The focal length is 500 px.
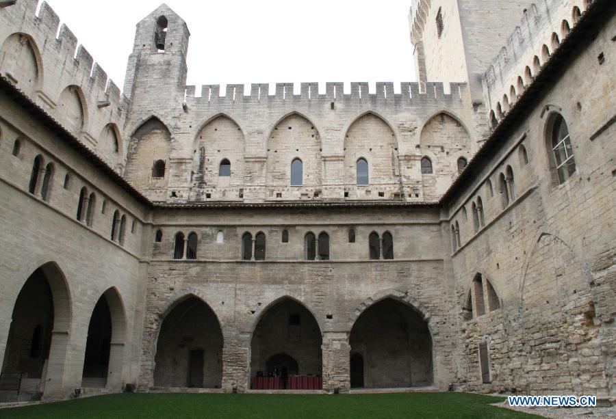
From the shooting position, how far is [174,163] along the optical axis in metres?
25.3

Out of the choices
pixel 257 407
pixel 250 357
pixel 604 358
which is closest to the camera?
pixel 604 358

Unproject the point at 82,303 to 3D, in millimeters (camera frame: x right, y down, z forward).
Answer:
(-7791, 3240, 17188)

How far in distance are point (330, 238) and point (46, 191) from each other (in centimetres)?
1134

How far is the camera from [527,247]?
14430 millimetres

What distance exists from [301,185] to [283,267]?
510 cm

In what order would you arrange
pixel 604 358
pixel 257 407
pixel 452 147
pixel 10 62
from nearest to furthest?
pixel 604 358
pixel 257 407
pixel 10 62
pixel 452 147

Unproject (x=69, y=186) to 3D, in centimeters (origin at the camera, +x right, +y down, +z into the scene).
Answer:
(-813, -77, 1695)

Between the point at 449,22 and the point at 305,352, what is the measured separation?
20635mm

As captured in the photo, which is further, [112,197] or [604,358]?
[112,197]

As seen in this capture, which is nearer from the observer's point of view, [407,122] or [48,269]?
[48,269]

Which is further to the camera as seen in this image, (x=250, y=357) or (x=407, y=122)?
(x=407, y=122)

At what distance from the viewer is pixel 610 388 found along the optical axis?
1048 cm

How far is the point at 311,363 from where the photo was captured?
78.3 ft

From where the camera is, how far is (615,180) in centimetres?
1048

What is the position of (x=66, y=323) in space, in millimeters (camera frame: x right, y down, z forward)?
(-8047, 3802, 16547)

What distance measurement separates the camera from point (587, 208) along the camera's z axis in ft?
37.6

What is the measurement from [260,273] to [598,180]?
45.8 feet

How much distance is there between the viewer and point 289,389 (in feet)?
68.4

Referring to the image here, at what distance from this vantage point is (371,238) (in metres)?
22.6

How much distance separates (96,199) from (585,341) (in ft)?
53.4

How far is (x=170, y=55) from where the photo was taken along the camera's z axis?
89.7 ft

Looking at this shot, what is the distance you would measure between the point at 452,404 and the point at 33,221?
524 inches
